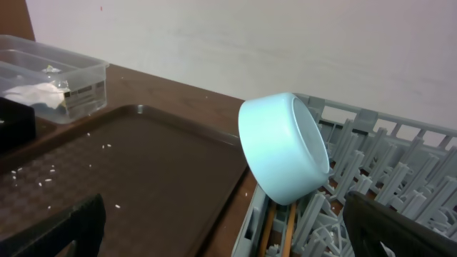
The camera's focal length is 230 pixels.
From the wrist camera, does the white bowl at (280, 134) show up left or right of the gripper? Right
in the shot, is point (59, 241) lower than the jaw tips Yes
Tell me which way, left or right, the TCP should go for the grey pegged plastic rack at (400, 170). Right
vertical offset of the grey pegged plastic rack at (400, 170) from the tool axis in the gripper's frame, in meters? 0.100 m down
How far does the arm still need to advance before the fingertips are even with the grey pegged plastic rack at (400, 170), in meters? Roughly 0.171 m
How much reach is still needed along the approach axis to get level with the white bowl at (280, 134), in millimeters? Roughly 109 mm
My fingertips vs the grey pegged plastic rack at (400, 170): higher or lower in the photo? Lower
